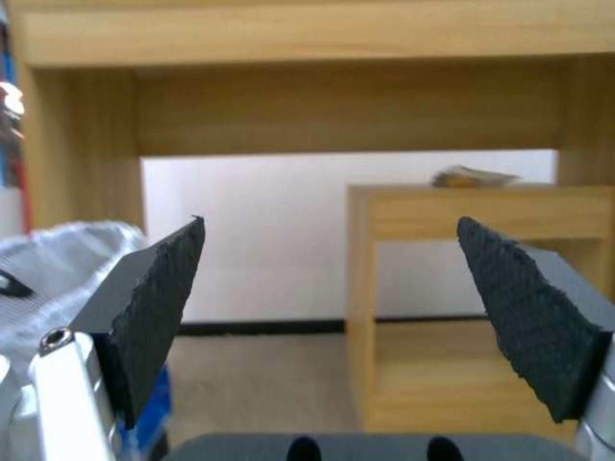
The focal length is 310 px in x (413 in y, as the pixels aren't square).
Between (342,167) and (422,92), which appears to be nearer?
(422,92)

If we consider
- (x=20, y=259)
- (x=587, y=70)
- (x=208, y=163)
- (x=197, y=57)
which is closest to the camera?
(x=20, y=259)

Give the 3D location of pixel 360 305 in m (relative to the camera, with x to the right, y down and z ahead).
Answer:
(0.143, 0.155, 0.846)

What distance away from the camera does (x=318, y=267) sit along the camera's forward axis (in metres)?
1.30

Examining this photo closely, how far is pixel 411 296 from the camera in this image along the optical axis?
1322 mm

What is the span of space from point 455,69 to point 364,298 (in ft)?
1.88

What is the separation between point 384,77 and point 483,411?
73.4cm

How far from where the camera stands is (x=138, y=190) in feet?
3.03

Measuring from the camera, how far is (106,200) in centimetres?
77.8

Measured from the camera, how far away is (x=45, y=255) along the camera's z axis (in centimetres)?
27.8

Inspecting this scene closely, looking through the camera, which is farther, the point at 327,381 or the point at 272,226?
the point at 272,226

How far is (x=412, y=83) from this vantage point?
91.8 cm

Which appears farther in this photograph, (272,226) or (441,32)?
(272,226)

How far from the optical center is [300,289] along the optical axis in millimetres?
1308

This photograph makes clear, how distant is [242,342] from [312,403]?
418 millimetres

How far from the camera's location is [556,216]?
0.73 metres

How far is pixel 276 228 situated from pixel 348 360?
477 mm

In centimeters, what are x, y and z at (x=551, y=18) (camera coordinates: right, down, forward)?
(45.7, -29.6, 57.4)

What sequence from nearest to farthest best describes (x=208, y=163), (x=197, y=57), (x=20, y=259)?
(x=20, y=259) → (x=197, y=57) → (x=208, y=163)

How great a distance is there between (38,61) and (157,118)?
1.163 ft

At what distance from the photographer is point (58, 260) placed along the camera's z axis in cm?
28.5

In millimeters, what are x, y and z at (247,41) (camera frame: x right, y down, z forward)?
(-111, -261, 573)

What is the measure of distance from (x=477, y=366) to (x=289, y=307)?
0.71 meters
